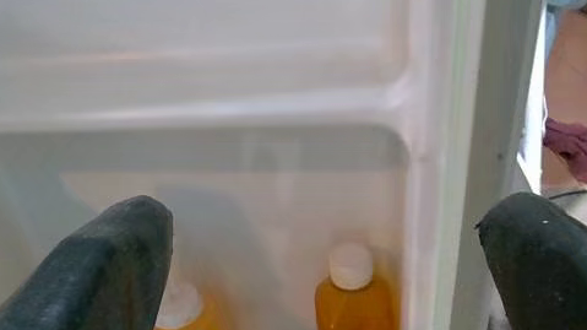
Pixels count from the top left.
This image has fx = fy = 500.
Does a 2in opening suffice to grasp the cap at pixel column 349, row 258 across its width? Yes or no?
Yes.
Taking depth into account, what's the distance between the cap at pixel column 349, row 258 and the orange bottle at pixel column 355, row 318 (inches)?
roughly 1.7in
